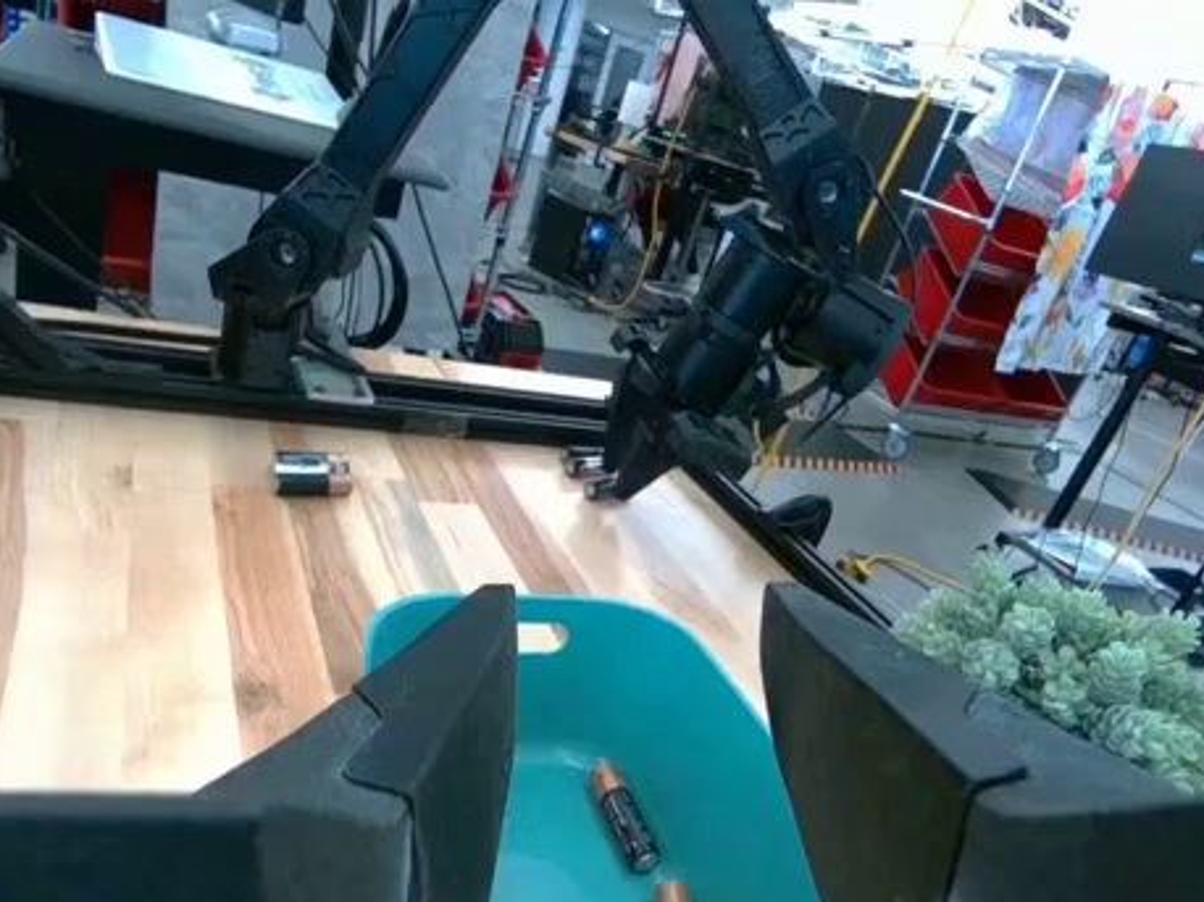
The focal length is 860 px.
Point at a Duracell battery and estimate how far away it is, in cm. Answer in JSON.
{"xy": [613, 800], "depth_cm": 36.1}
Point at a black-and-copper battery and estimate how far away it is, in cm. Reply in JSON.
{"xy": [311, 472], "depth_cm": 53.7}
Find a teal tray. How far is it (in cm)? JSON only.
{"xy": [632, 700], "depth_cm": 37.9}
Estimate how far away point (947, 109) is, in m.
3.582
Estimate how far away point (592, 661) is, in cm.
37.7
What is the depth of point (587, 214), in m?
4.714
